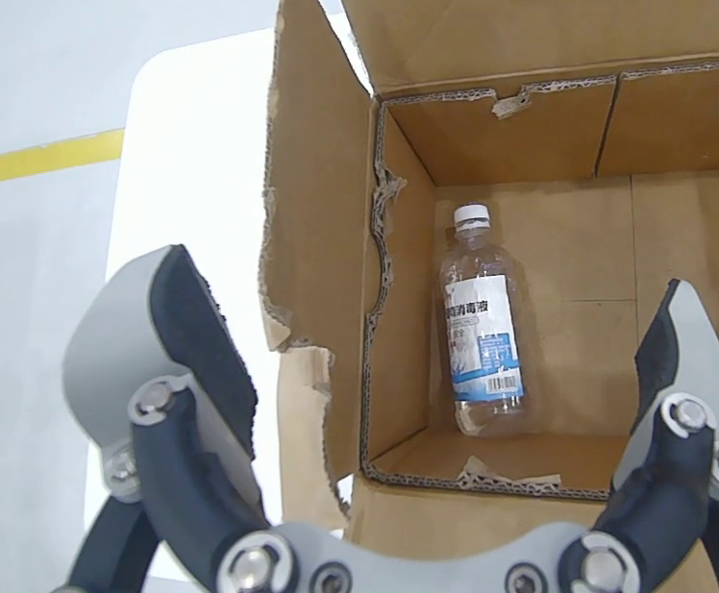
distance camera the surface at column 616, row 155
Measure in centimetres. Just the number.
33.2

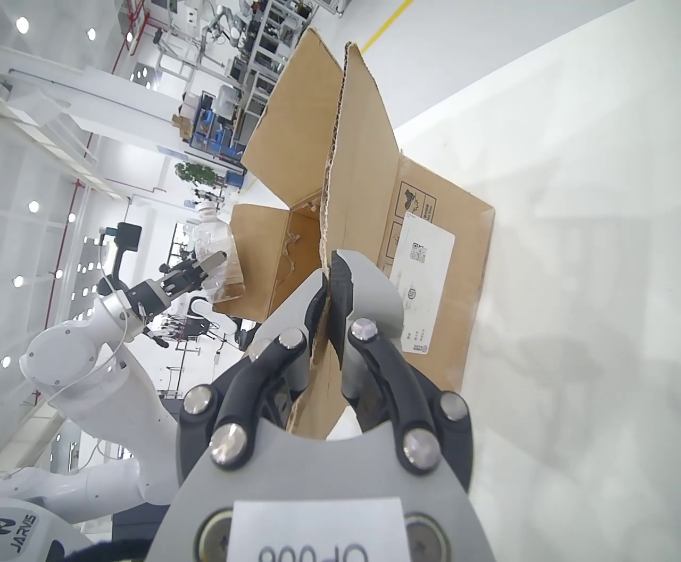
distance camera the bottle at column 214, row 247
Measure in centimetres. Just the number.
44.9

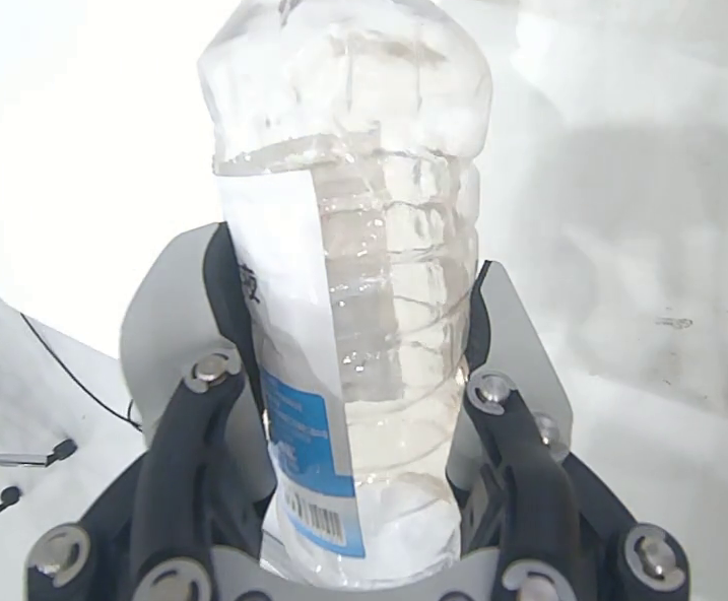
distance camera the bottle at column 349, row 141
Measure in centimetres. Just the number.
8.7

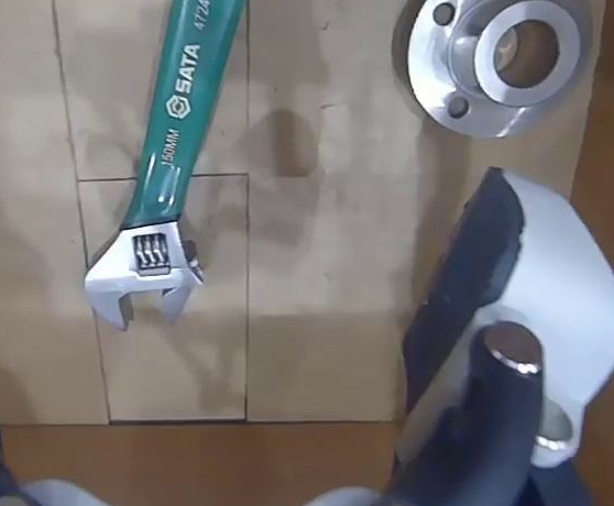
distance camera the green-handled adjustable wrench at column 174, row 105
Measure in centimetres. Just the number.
15.8

